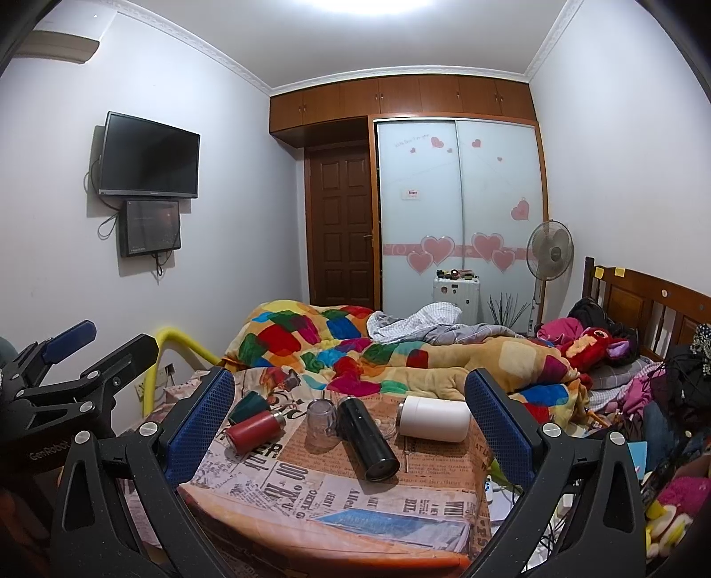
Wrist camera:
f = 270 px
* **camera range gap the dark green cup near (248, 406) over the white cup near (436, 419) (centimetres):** 8.4
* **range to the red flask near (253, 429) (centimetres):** 47.7
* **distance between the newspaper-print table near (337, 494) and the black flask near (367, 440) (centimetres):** 11.1
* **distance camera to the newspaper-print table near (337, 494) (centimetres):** 37.1
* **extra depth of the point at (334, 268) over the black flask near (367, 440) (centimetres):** 273.9
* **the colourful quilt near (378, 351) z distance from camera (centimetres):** 104.2
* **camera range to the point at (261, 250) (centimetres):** 243.7
